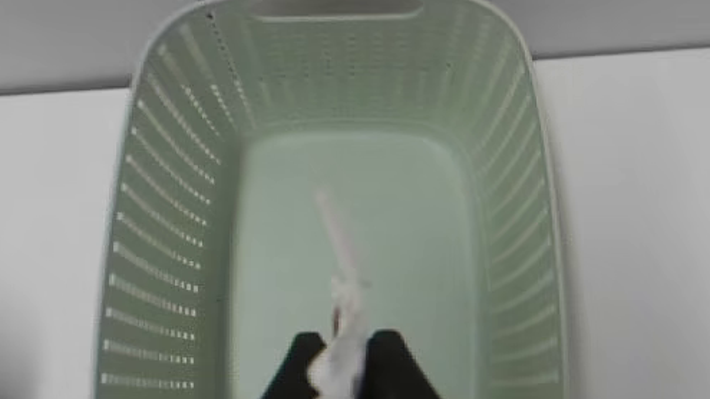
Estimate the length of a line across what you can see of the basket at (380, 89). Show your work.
True size ~ 16.5 cm
Opposite edges: (106, 263), (555, 231)
Size in the image = sqrt((555 - 106)**2 + (263 - 231)**2) = 450 px
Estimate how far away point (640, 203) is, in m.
0.331
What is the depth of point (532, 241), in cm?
27.4
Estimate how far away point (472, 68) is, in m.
0.309
